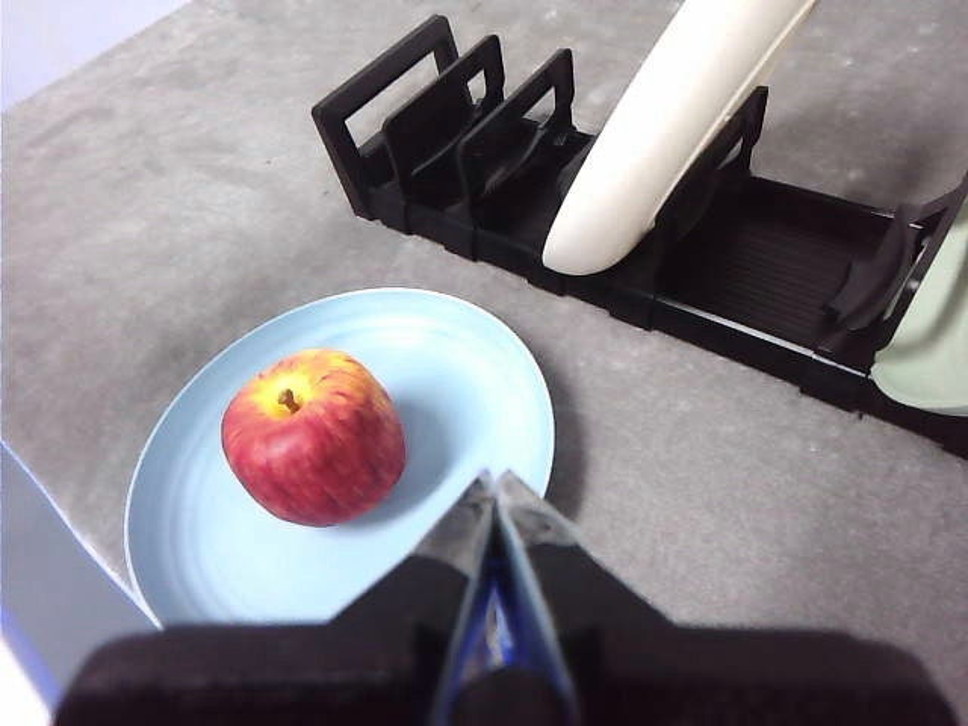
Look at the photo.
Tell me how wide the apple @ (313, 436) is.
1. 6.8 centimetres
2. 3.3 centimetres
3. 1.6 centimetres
1. 6.8 centimetres
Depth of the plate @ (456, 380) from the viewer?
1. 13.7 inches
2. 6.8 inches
1. 13.7 inches
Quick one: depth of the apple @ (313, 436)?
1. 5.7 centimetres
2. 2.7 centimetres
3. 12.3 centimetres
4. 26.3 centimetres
4. 26.3 centimetres
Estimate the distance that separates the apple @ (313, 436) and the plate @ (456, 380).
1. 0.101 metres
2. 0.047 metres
1. 0.101 metres
